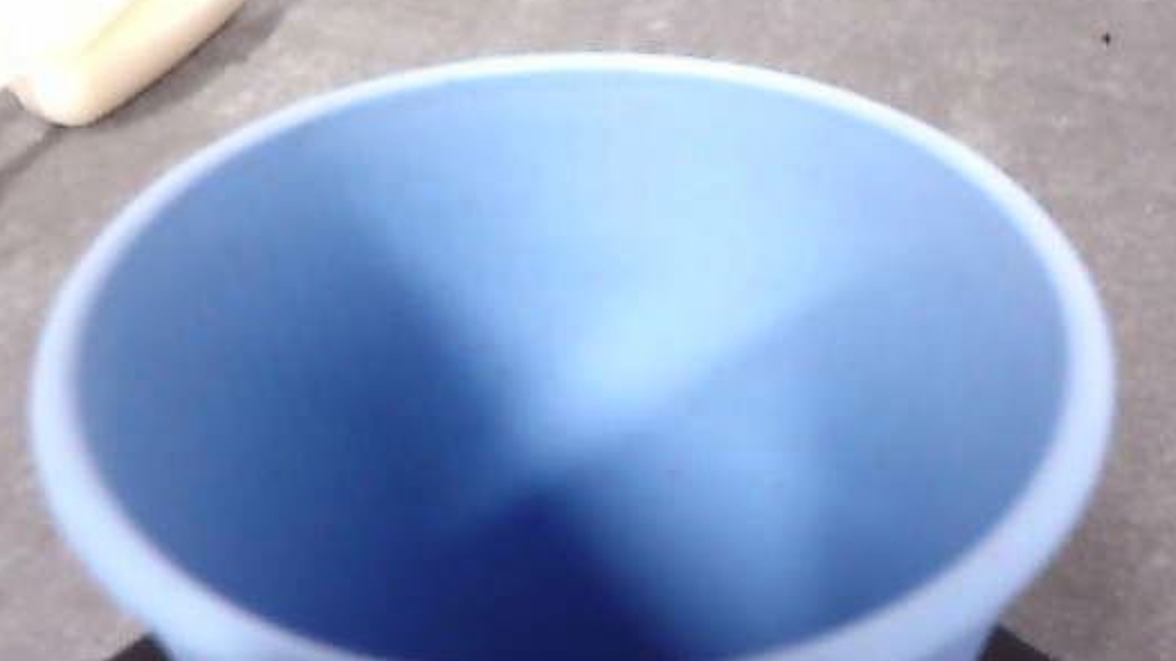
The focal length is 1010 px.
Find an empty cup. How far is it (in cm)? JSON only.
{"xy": [567, 450], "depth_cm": 12.4}
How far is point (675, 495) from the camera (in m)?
0.124
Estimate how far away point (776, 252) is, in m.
0.103
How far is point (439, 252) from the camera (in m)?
0.108
